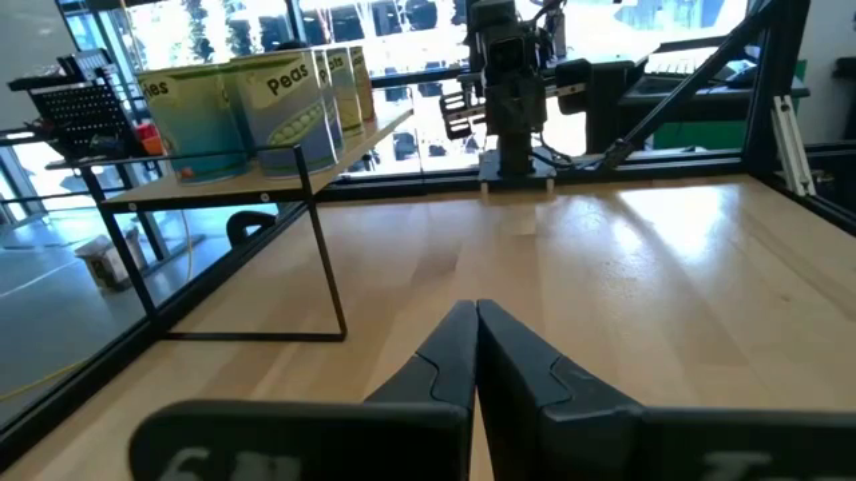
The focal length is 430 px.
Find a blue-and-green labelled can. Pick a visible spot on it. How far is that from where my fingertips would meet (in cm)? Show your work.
Where the fingertips would meet: at (471, 320), depth ~ 11.0 cm
Blue-and-green labelled can: at (185, 94), depth ~ 35.9 cm
Forward = object depth - fingertip depth = 35.9 - 11.0 = 24.9 cm
Right of the fingertips ~ -21.6 cm
Down from the fingertips ~ -14.5 cm
Total distance = sqrt(forward**2 + right**2 + down**2) = sqrt(24.9**2 + (-21.6)**2 + (-14.5)**2) = 36.0 cm
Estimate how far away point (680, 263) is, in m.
0.44
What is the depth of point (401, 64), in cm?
329.3
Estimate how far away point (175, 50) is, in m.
3.29
